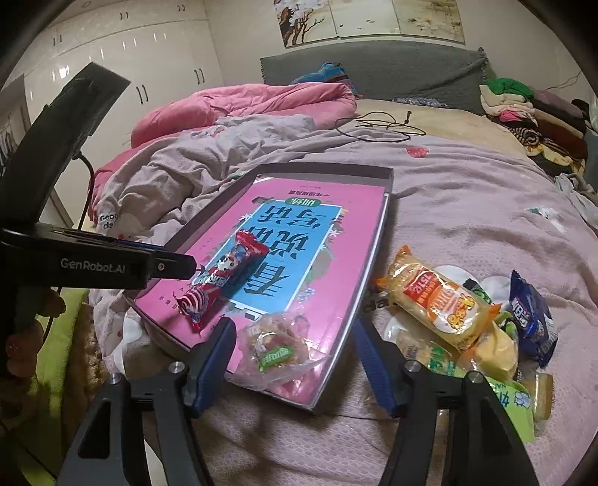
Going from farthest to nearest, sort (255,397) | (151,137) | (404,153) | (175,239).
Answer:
(151,137) → (404,153) → (175,239) → (255,397)

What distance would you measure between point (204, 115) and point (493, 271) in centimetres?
92.4

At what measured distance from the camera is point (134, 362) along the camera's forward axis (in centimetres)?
16.0

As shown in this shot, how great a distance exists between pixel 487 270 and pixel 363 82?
209.0cm

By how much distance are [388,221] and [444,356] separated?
0.172 metres

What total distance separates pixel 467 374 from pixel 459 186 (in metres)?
0.333

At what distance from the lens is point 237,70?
6.572 feet

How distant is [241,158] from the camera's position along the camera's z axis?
0.471 m

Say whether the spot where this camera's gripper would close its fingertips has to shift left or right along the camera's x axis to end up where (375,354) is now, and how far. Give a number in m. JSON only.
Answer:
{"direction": "right", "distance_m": 0.031}

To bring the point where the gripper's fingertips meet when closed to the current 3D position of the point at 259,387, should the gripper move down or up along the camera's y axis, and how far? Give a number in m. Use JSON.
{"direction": "down", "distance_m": 0.035}

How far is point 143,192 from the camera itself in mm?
344

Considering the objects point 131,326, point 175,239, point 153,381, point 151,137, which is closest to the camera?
point 153,381

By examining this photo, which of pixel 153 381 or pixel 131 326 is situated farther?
pixel 131 326

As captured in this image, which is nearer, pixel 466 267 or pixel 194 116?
pixel 466 267

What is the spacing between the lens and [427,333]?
138 mm

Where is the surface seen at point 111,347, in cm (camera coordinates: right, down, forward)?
(-21.2, 9.8, 18.3)

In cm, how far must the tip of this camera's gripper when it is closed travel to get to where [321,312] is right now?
5.4

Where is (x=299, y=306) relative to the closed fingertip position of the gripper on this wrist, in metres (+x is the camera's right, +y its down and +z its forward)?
(0.001, 0.001, 0.059)

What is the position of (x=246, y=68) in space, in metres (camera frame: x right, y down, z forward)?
(-0.595, -2.276, 1.944)

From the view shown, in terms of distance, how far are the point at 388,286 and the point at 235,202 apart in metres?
0.265

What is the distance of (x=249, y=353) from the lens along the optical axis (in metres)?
0.123

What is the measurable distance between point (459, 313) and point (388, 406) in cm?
9.6

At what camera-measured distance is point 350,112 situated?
2.644 feet

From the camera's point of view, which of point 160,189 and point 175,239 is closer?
point 175,239

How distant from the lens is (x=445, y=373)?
0.344 feet

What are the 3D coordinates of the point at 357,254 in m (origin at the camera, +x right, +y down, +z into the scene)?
(0.059, -0.006, 0.217)

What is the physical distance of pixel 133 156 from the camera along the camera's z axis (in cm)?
34.9
